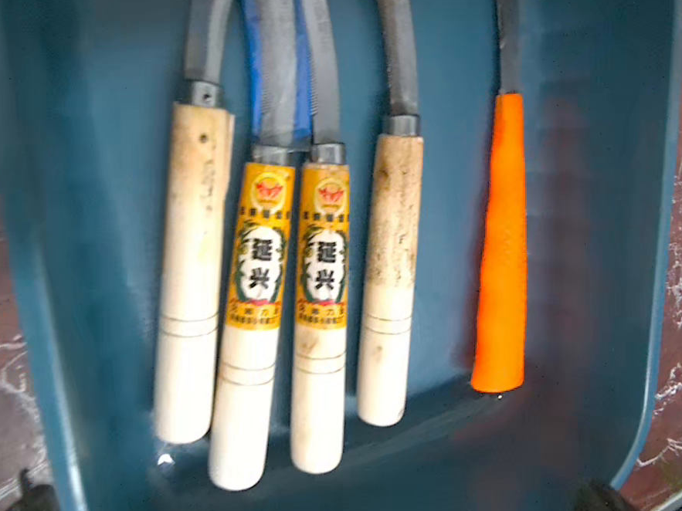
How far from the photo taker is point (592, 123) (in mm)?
252

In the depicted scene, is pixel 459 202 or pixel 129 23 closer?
pixel 129 23

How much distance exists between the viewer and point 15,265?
0.438 feet

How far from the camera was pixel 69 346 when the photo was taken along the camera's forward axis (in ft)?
0.505

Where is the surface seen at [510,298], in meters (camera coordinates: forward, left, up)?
(0.278, -0.087, -0.020)

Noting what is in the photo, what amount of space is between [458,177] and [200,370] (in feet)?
0.501

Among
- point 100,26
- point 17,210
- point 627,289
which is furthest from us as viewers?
point 627,289

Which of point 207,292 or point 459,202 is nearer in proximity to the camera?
point 207,292

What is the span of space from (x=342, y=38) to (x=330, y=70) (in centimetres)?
2.1

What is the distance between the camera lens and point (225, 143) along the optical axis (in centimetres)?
19.8

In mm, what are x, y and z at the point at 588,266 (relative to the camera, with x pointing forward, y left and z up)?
(270, -124, -4)

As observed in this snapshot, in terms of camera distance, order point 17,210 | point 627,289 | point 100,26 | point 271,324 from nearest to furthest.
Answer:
point 17,210
point 100,26
point 271,324
point 627,289

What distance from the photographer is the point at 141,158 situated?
20.0cm

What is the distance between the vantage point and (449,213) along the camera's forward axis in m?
0.270

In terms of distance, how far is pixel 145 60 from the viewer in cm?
19.4

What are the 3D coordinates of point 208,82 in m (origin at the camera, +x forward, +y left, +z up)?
(0.194, 0.051, 0.063)

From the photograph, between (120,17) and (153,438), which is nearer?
(120,17)

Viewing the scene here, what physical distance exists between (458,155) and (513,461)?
0.148 metres

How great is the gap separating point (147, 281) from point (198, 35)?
0.094 metres

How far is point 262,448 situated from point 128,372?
65 mm

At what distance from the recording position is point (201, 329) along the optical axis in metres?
0.208

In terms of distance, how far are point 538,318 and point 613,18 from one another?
0.485ft

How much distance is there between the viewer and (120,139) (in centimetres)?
19.4
